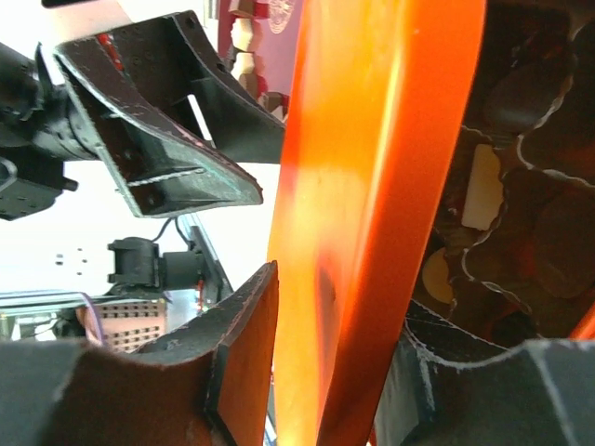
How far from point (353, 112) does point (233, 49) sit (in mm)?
445

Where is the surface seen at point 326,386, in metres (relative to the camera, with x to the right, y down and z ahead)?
(0.007, 0.038, 0.094)

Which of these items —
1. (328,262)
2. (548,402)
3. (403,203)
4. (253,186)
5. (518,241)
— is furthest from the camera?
(253,186)

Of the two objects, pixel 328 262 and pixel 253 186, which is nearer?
pixel 328 262

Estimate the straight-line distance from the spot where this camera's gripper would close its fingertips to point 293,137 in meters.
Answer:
0.09

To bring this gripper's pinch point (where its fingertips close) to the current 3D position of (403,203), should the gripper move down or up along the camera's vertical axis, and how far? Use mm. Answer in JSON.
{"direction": "up", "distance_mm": 21}

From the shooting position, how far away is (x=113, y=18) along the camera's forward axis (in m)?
0.24

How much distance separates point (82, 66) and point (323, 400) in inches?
7.67

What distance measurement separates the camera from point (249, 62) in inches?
18.18

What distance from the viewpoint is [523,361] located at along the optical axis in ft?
0.11

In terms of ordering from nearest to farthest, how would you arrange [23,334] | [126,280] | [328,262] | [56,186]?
[328,262] < [56,186] < [126,280] < [23,334]

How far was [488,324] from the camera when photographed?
0.577ft

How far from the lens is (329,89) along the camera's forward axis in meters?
0.13

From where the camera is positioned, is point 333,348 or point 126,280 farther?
point 126,280

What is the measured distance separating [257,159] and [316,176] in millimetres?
143

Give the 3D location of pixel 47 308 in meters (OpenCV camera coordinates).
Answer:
(-0.562, 0.194, 0.937)

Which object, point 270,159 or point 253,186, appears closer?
point 253,186

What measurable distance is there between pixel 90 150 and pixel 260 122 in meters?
0.11

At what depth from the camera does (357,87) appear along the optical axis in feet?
0.30

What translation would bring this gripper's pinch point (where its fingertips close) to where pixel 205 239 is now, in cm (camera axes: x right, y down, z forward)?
(-15.7, 1.0, 52.2)

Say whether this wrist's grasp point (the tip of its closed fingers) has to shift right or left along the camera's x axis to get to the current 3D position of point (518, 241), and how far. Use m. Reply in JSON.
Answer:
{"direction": "right", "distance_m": 0.084}

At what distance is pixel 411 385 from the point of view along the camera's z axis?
0.208 ft

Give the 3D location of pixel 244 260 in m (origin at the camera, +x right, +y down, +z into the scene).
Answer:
(-0.064, 0.047, 0.502)

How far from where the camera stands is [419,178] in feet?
0.23

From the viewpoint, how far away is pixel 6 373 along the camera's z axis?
0.03 m

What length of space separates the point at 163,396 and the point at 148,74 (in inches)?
9.41

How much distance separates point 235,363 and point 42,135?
0.28m
